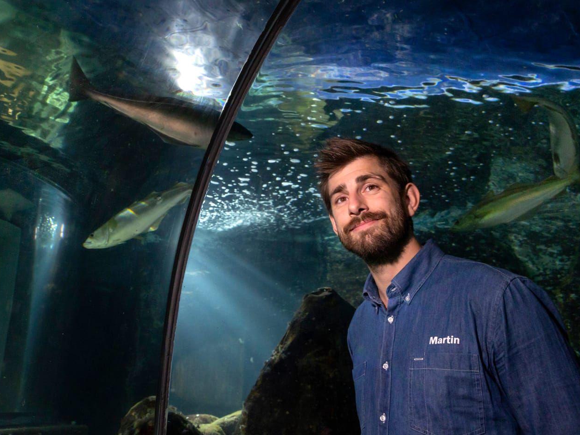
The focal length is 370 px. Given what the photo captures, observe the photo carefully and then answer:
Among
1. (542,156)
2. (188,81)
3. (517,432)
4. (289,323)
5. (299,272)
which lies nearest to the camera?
(517,432)

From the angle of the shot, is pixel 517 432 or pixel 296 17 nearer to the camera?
pixel 517 432

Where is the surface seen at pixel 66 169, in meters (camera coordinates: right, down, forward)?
(-1.22, -0.26, 1.97)

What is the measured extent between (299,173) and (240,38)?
40.9 ft

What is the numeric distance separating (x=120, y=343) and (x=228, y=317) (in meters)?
79.9

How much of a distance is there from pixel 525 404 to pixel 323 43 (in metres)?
7.15

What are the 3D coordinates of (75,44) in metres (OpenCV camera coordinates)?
(-1.05, -0.85, 1.78)

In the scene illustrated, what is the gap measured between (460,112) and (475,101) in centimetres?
48

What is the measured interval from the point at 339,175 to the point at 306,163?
1103cm

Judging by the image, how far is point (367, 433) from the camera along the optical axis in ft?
7.47

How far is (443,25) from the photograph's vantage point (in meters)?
6.84

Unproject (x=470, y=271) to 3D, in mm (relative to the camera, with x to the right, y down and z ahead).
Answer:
(1009, 300, 2064)

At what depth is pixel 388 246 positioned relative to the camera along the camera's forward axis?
7.96 ft

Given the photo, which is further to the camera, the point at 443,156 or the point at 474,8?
the point at 443,156

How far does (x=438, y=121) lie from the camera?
10.1 m

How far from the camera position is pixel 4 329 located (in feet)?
5.80

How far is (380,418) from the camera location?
2.15 metres

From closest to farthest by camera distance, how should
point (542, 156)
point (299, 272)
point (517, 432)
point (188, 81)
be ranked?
point (517, 432) < point (188, 81) < point (542, 156) < point (299, 272)

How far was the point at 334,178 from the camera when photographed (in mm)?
2733

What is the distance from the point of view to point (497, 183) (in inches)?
520

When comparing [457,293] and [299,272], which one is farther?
[299,272]

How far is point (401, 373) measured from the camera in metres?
2.10

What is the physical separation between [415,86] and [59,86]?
838cm
